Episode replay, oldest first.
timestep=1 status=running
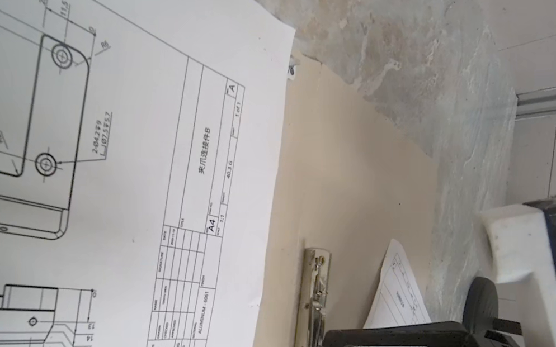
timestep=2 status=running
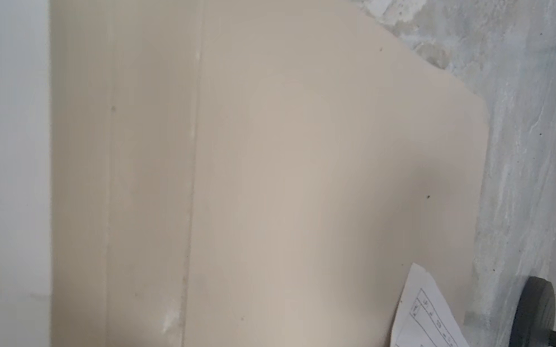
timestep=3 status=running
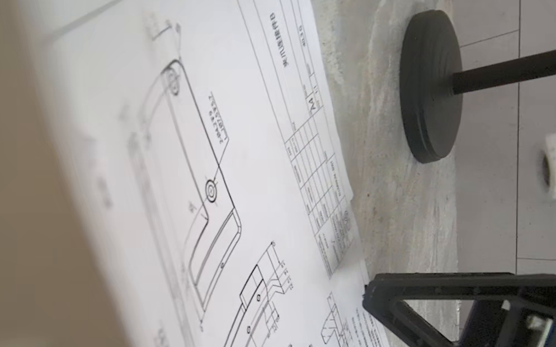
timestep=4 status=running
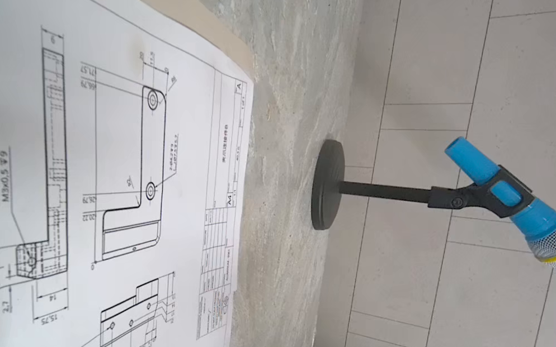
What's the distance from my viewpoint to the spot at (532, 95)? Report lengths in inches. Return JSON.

{"result_in": 25.7}

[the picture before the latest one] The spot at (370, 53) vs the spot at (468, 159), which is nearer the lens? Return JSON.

{"result": "spot at (370, 53)"}

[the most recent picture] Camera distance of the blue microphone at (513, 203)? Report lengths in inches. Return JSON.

{"result_in": 18.5}

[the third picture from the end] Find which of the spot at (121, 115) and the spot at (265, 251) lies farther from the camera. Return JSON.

{"result": "spot at (265, 251)"}

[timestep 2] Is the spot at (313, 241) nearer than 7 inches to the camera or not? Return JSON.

{"result": true}

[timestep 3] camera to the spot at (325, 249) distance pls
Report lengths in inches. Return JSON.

{"result_in": 8.9}

